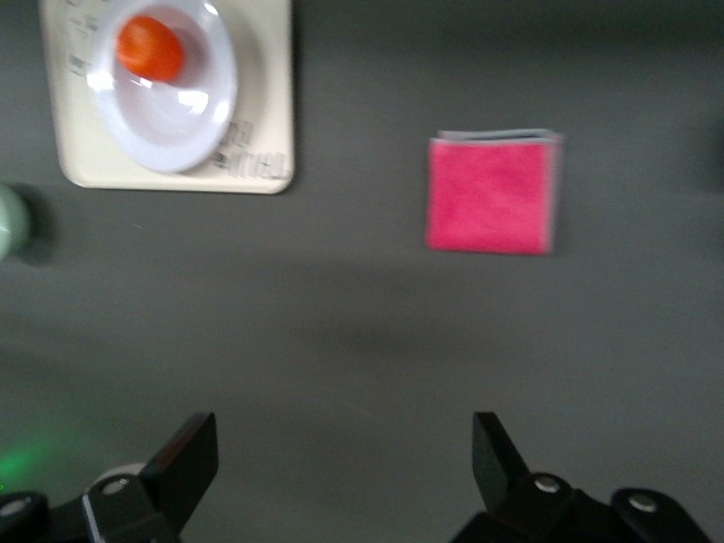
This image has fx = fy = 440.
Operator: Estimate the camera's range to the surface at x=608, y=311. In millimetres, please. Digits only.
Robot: 436
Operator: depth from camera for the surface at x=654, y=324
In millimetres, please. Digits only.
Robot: 424
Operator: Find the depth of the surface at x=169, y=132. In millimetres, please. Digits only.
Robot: 575
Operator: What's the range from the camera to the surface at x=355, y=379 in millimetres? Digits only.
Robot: 553
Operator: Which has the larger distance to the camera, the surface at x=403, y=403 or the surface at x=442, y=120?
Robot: surface at x=403, y=403
